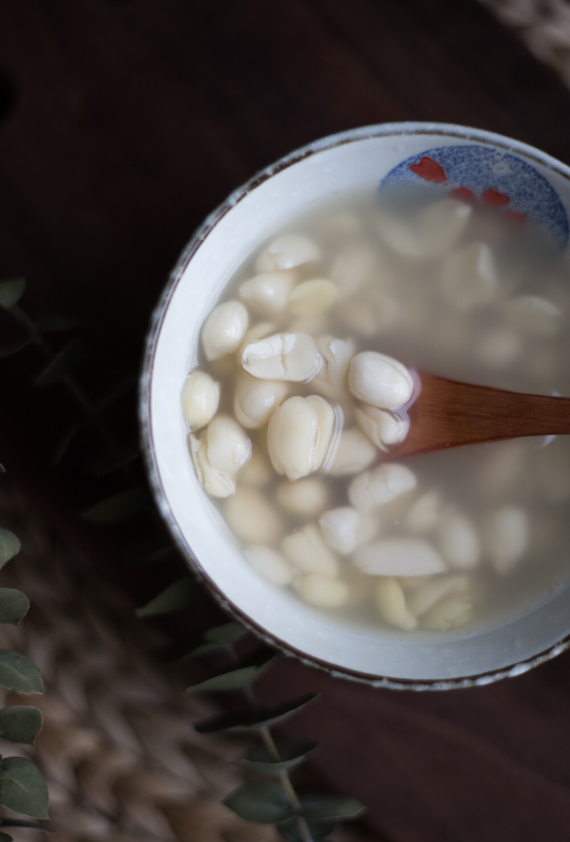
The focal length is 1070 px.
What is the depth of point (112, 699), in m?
0.232
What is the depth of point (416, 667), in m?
0.211
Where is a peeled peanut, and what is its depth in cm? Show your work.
Position in the image: (424, 229)
Endpoints: (382, 238), (468, 218)
Size in the image = √((468 − 382)² + (238 − 218)²) = 88 px
Real size ≈ 1.9 cm
Distance = focal length × real size ÷ size in the image = 1070 × 1.9 ÷ 88 = 23.1 cm
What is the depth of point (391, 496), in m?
0.230
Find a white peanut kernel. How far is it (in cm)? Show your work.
Position in the image: (283, 358)
Endpoints: (241, 358), (322, 358)
Size in the image = 322 − 241 = 81 px
Real size ≈ 1.7 cm
Distance = focal length × real size ÷ size in the image = 1070 × 1.7 ÷ 81 = 22.5 cm
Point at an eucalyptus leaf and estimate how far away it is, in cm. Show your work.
Position in the image: (253, 716)
Endpoints: (196, 730), (315, 696)
Size in the image = √((315 − 196)² + (730 − 696)²) = 124 px
Real size ≈ 2.5 cm
Distance = focal length × real size ÷ size in the image = 1070 × 2.5 ÷ 124 = 21.6 cm
